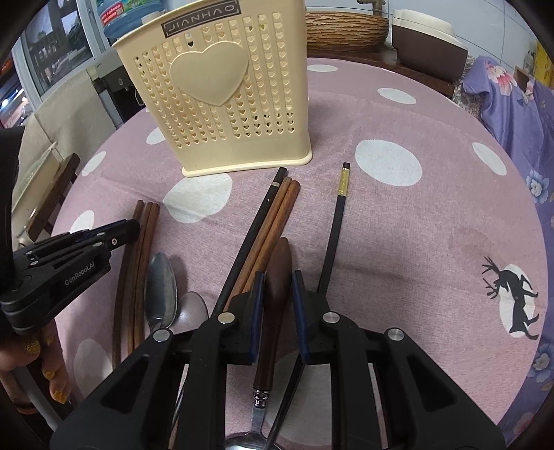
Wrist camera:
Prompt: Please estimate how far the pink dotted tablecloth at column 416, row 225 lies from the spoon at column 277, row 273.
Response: The distance is about 0.111 metres.

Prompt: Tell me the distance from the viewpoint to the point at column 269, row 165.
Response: It's 0.188 metres away.

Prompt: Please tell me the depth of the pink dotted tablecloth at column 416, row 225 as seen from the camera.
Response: That's 0.139 metres.

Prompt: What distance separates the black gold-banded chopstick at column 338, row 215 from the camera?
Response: Looks like 0.151 metres.

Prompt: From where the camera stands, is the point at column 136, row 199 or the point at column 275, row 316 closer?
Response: Pretty sure it's the point at column 275, row 316.

